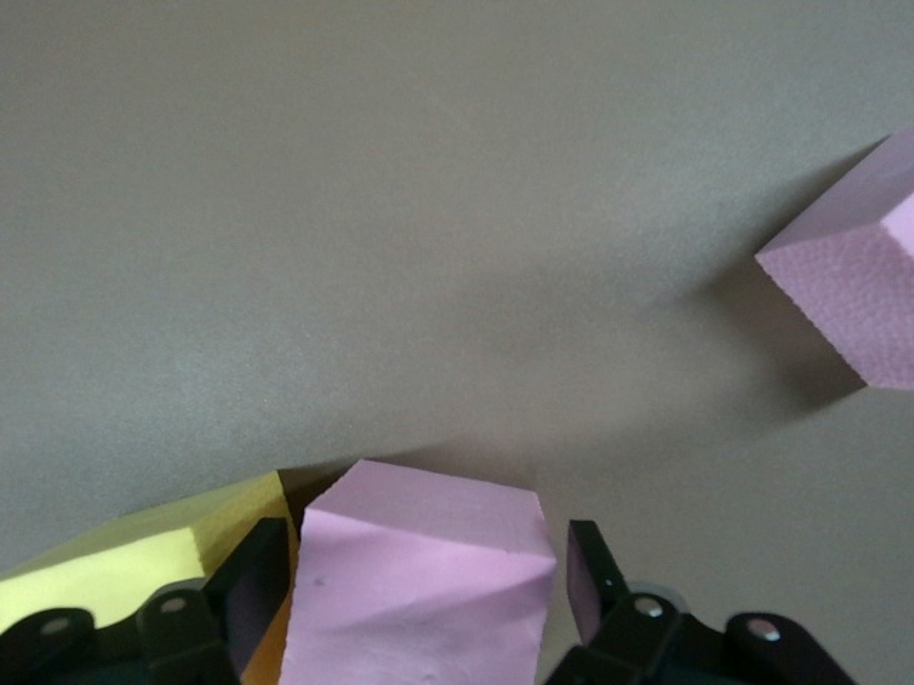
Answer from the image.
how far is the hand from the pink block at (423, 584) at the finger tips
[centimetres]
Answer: Estimated at 3.1 cm.
